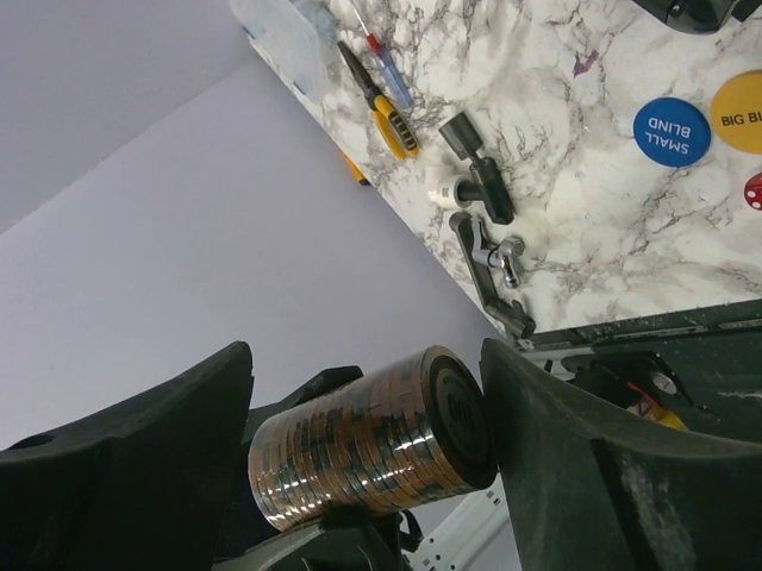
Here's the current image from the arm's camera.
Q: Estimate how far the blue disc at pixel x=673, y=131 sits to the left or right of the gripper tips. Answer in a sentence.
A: Centering the tool tip on the blue disc at pixel x=673, y=131 calls for a sideways translation of 19.0cm right.
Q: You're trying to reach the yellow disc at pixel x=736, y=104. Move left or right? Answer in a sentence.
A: The lateral correction needed for the yellow disc at pixel x=736, y=104 is to the right.
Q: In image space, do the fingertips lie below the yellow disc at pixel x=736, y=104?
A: Yes.
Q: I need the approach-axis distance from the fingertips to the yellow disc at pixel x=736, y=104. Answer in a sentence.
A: Projected onto the approach axis, the distance from the fingertips to the yellow disc at pixel x=736, y=104 comes to 15.9cm.
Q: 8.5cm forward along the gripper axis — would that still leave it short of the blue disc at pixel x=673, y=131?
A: yes
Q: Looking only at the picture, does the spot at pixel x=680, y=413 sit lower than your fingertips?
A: Yes.
